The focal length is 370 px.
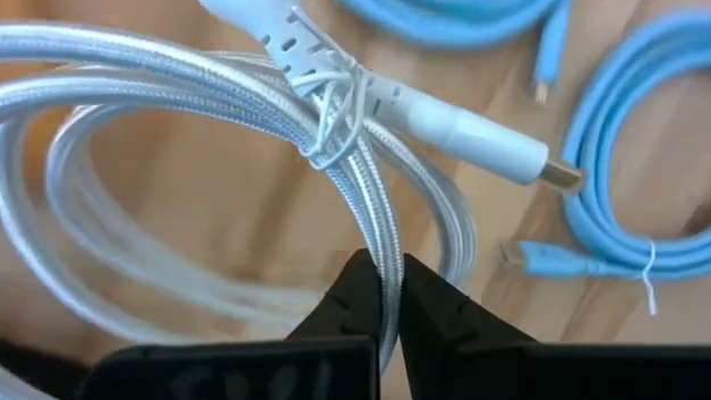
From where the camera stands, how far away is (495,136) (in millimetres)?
84

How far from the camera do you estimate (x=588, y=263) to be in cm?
19.6

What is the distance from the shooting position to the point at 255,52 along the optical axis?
0.574 feet

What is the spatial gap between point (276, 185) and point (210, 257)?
5.4 centimetres

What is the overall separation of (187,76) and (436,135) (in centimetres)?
5.7

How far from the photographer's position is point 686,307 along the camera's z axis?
225 millimetres

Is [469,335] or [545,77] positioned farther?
[545,77]

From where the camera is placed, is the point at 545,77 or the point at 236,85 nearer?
the point at 236,85

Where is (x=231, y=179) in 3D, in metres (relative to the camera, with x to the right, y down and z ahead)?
(-0.063, -0.010, 0.188)

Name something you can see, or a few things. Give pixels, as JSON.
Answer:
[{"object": "white cable", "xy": [162, 92]}]

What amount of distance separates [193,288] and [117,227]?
4.7 centimetres

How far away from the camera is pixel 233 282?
198 mm

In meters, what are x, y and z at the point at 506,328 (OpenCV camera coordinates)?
(0.026, 0.022, 0.063)

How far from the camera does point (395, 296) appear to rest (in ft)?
0.293

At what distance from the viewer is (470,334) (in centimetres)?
6.0

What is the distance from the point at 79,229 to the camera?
0.525 feet

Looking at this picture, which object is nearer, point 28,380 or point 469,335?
point 469,335

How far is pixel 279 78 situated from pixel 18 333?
22.1 centimetres
